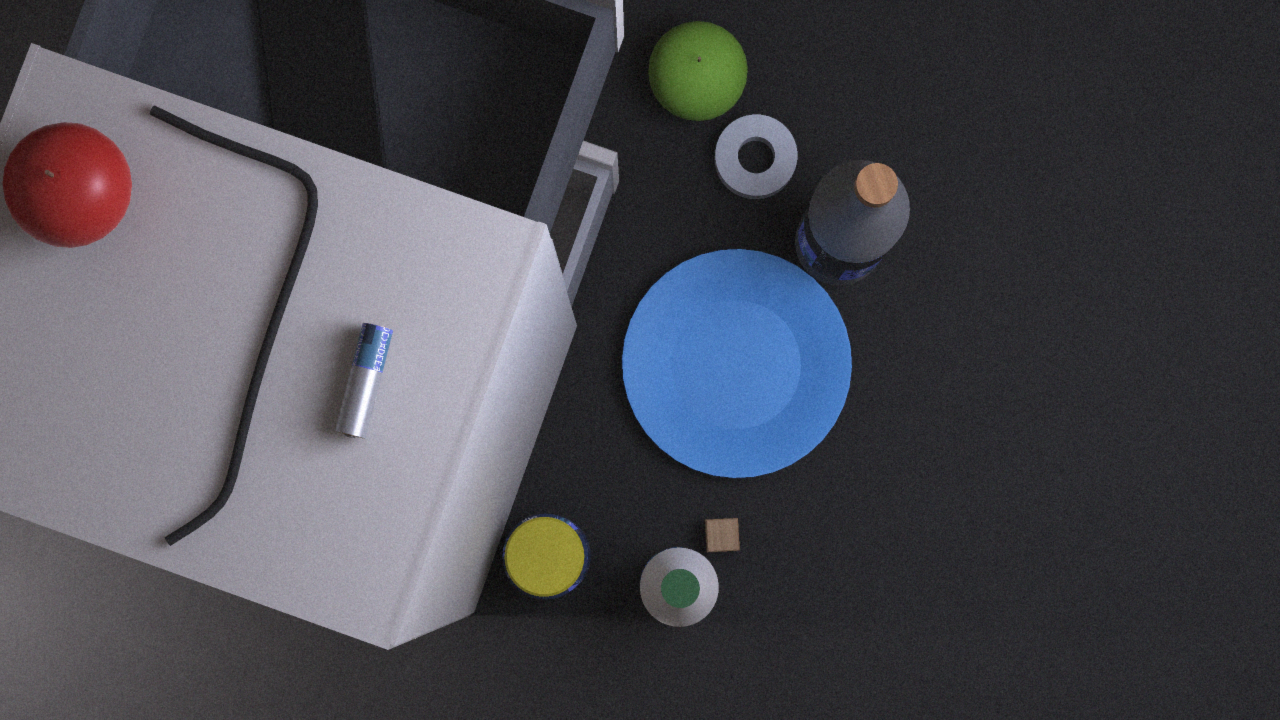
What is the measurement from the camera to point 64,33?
1.862 m

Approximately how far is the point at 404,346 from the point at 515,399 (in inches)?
9.14

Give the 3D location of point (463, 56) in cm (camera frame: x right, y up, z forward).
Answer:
(-11.6, 20.0, 140.7)

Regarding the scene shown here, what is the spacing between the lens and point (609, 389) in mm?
1835

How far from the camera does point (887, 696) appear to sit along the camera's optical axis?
1.812 meters

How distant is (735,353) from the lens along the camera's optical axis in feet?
6.014

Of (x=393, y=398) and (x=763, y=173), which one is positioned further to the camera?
(x=763, y=173)

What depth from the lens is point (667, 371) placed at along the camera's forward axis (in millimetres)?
1830

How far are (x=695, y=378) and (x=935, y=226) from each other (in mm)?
246

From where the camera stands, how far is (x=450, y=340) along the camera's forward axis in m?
1.248

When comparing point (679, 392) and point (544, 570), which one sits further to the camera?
point (679, 392)

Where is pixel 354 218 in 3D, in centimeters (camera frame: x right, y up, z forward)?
(-16.8, 8.3, 125.4)

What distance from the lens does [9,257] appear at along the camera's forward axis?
1.252 m

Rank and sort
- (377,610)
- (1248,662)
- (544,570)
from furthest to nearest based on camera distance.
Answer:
(1248,662) → (544,570) → (377,610)

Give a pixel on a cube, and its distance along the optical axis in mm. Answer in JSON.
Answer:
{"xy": [722, 535], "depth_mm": 1797}

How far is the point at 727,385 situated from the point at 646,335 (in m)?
0.082

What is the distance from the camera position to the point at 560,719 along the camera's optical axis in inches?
71.29

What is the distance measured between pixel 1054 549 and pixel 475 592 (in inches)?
19.46
